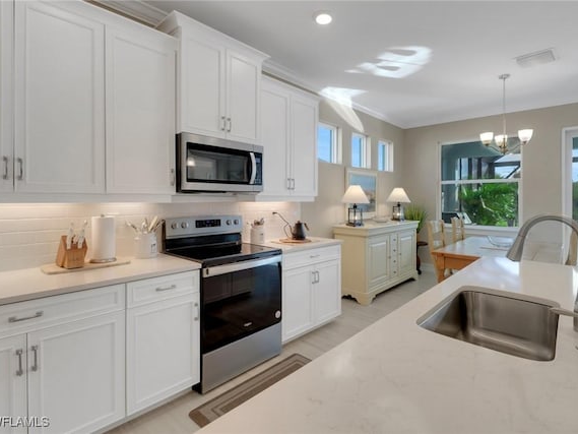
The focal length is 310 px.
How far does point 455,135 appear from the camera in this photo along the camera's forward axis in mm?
5180

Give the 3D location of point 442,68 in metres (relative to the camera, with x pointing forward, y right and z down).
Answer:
(3.28, 1.69, -1.63)

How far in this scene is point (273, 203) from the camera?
3.35 metres

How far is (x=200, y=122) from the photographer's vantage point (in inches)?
91.5

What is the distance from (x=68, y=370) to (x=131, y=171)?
1.17 metres

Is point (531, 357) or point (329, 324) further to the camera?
point (329, 324)

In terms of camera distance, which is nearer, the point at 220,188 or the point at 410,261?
the point at 220,188

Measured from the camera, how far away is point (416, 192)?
18.6ft

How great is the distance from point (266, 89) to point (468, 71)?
7.64 ft

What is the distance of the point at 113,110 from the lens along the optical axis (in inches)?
77.4

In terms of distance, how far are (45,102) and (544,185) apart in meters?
5.74

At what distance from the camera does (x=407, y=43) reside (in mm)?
2766

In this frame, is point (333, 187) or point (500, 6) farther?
point (333, 187)

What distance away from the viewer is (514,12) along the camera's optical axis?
2.28 metres

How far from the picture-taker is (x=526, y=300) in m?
1.24

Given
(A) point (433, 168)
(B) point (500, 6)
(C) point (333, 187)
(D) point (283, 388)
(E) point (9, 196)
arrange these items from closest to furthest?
(D) point (283, 388)
(E) point (9, 196)
(B) point (500, 6)
(C) point (333, 187)
(A) point (433, 168)

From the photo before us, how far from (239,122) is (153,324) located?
1.64 m

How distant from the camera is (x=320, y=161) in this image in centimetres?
407

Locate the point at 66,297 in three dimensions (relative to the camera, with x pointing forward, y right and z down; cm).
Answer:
(158, -110, 40)

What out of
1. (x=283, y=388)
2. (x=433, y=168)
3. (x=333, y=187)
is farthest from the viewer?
(x=433, y=168)

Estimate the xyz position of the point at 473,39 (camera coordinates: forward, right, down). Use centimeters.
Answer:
(267, 166, -159)

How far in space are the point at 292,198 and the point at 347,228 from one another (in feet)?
3.78

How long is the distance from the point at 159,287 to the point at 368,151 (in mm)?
3927
